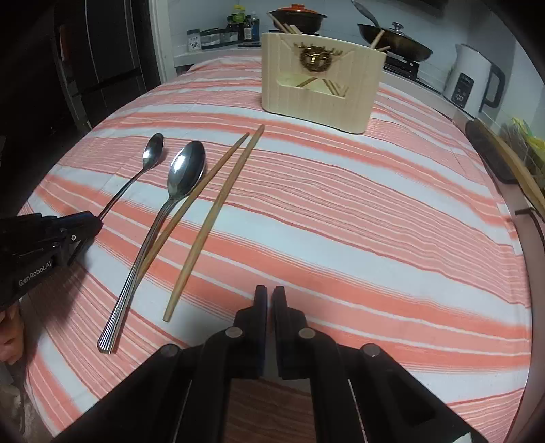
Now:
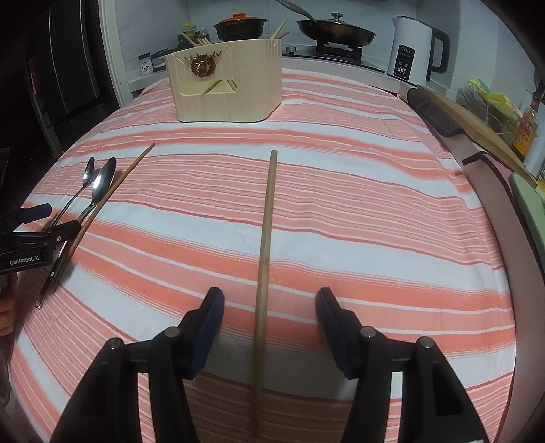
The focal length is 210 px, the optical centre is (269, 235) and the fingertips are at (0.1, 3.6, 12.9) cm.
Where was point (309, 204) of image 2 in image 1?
[432, 244]
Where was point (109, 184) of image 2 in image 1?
[198, 174]
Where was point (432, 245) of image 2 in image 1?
[495, 286]
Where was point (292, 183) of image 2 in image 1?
[415, 219]
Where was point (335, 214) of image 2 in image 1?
[446, 255]
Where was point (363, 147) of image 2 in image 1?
[450, 186]
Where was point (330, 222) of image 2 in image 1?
[446, 263]
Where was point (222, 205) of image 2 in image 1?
[365, 233]
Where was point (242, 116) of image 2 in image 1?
[344, 124]
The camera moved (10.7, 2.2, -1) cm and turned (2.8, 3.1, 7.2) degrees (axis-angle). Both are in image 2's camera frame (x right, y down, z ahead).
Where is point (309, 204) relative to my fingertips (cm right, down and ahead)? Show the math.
Match in image 1: (432, 244)
Lens distortion: too large to triangulate
Depth ≈ 16.6 cm
Right of the camera = (x - centre x) · depth / focal length = (309 - 269) · 16.6 / 210 = 3.2 cm
Down from the camera = (y - centre y) · depth / focal length = (204 - 235) · 16.6 / 210 = -2.5 cm
From the fingertips = (right, down, depth) - fingertips = (3.2, -2.5, 16.6) - (0.1, 3.6, 12.9) = (3.1, -6.1, 3.7) cm
Between the fingers? no
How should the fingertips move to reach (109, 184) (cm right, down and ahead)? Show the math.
Match in image 1: (198, 174)
Lens distortion: too large to triangulate
Depth ≈ 18.8 cm
Right of the camera ≈ -18.8 cm
Down from the camera ≈ -6.0 cm
From the fingertips = (right, down, depth) - fingertips = (-18.8, -6.0, 18.8) - (0.1, 3.6, 12.9) = (-18.9, -9.6, 5.9) cm
Between the fingers? no
